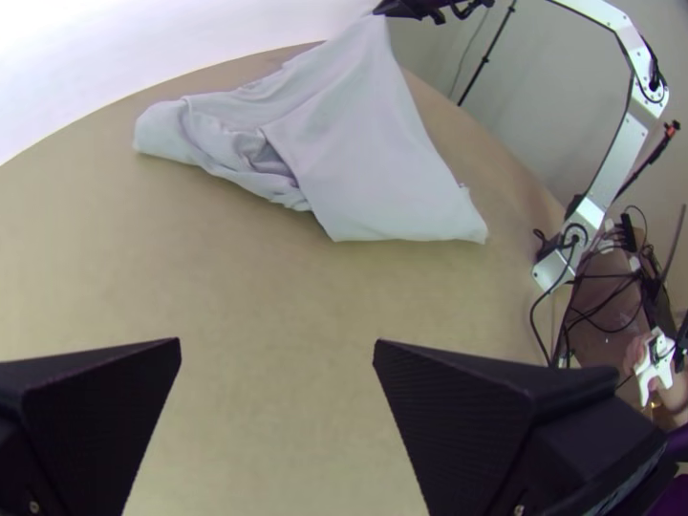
Which sits in front relative to the camera, pixel x=279, y=177 or pixel x=289, y=364?
Answer:
pixel x=289, y=364
At what distance from the camera does pixel x=57, y=184 appear (cm)?
Answer:
29.2cm
Need to know if pixel x=405, y=243 is further from the camera than pixel x=180, y=236. Answer yes or no.
Answer:
yes
checking depth order, pixel x=523, y=227 or pixel x=542, y=414 nearer the camera?
Answer:
pixel x=542, y=414
What's the distance between pixel x=289, y=364 and pixel x=279, y=177 (cm)?
Answer:
20.7cm
How much distance lies between pixel x=57, y=184 and pixel x=180, y=236, point to point (cm)?
Answer:
19.7cm
